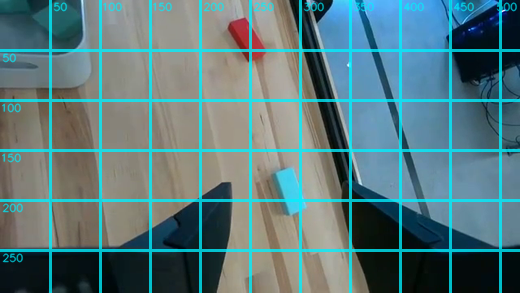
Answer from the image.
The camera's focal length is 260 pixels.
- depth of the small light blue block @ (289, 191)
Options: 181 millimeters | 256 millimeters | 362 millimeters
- 362 millimeters
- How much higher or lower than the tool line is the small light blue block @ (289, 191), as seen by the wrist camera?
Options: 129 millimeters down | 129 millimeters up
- 129 millimeters down
